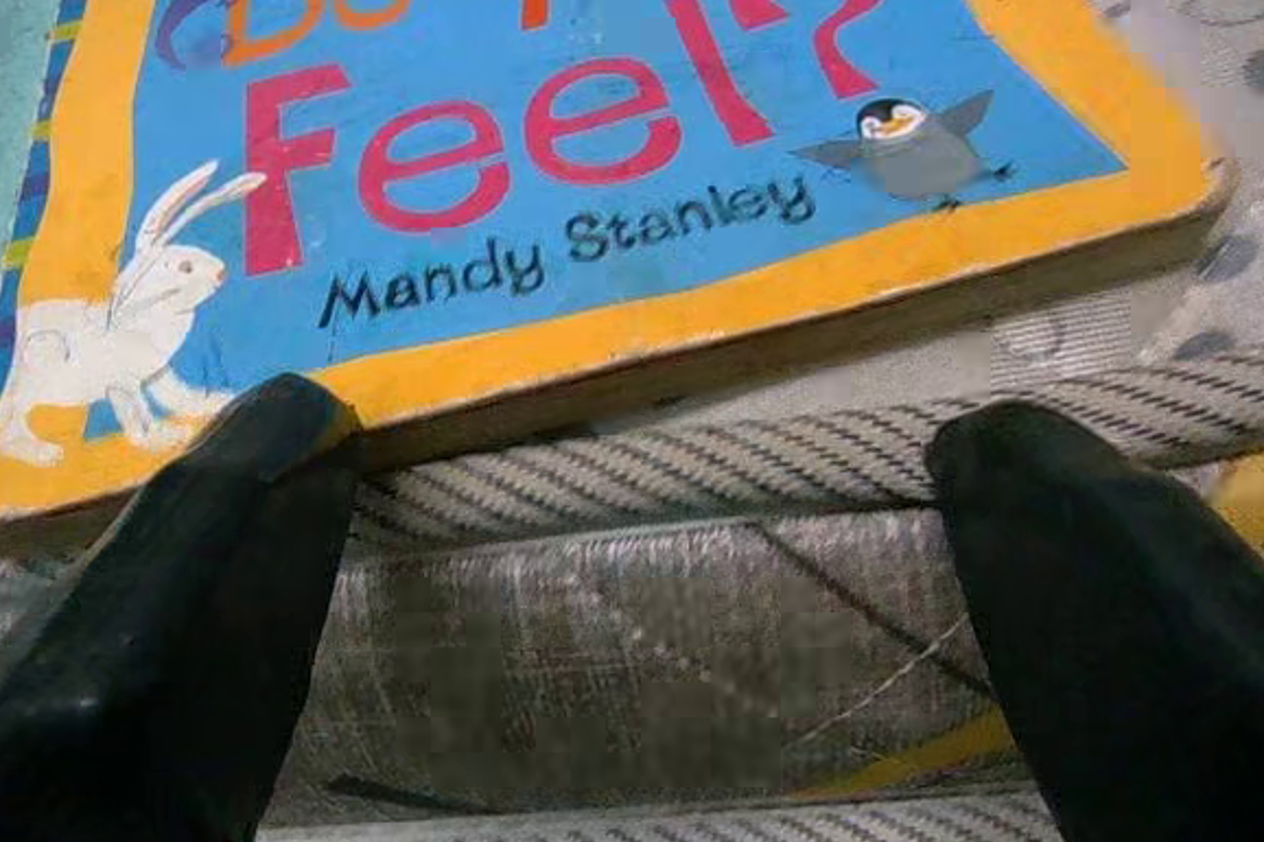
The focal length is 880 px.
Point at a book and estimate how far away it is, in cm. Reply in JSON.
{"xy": [499, 156], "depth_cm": 12.4}
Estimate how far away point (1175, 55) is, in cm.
11.7
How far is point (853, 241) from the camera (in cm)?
10.5
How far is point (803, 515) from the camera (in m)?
0.100
